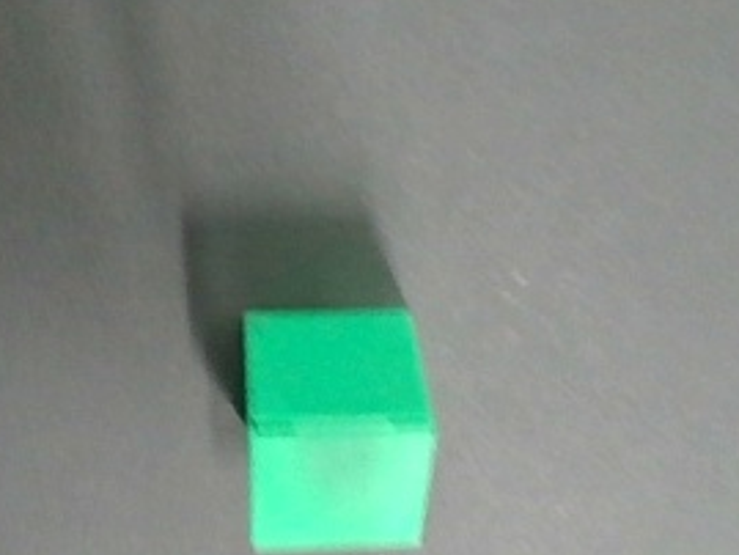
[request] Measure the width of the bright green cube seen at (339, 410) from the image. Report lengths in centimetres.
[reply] For the bright green cube seen at (339, 410), the width is 3.4 cm.
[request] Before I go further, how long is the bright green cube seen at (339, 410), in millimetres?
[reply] The longest side of the bright green cube seen at (339, 410) is approximately 48 mm.
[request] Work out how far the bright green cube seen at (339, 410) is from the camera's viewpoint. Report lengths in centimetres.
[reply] The distance from the camera to the bright green cube seen at (339, 410) is 19.9 cm.
